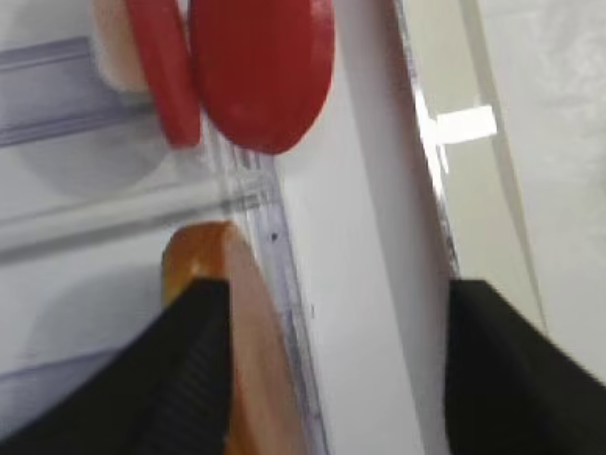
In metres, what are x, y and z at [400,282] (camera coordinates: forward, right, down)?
(0.288, 0.037, 0.020)

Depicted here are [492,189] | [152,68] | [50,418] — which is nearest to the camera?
[50,418]

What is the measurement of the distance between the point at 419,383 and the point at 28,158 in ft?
0.552

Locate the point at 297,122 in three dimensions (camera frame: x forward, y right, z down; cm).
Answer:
(23.6, -0.2, -3.2)

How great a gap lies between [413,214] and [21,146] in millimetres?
150

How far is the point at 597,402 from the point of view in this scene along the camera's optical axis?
82mm

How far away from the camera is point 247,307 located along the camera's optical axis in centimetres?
22.2

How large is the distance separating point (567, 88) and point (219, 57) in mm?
132

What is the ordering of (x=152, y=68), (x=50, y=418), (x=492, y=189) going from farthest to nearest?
(x=492, y=189)
(x=152, y=68)
(x=50, y=418)

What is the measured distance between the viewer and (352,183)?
290mm

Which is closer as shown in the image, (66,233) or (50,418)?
(50,418)

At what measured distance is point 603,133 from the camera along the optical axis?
0.283 metres

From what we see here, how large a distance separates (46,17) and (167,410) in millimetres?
250

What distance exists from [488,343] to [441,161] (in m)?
0.194

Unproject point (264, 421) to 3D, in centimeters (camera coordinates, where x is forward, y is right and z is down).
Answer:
(20.4, -1.0, 5.0)

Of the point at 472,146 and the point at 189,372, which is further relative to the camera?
the point at 472,146

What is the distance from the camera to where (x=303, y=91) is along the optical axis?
229mm

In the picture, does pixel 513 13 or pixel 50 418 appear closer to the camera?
pixel 50 418

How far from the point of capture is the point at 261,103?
0.803 feet

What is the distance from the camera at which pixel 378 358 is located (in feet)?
0.941

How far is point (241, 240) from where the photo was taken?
0.765 feet

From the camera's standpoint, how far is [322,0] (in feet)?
0.735

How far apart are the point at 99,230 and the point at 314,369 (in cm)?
9.5
